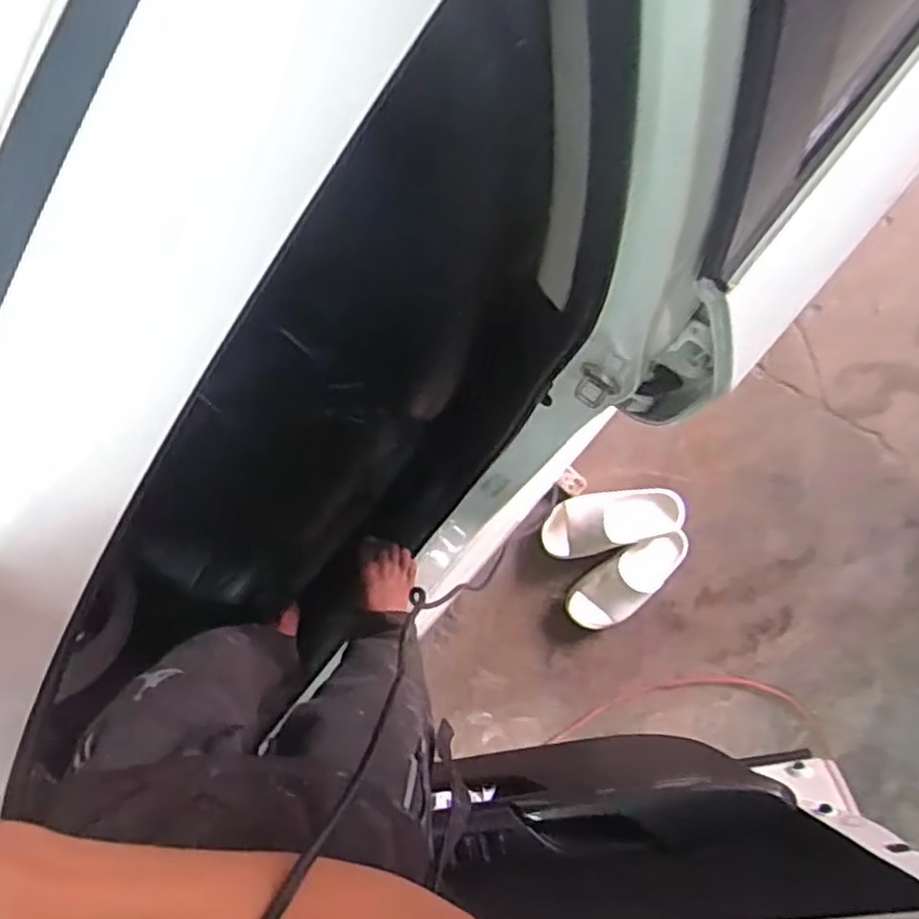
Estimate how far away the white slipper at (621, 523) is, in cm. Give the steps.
Edges: (540, 539), (681, 498)
True size across the line of sight ≈ 29.4 cm
Apparent size = √((681 - 540)² + (539 - 498)²) = 147 px
Focal length ≈ 750 px
Depth = focal length · true size / apparent size = 750 · 29.4 / 147 = 150.0 cm
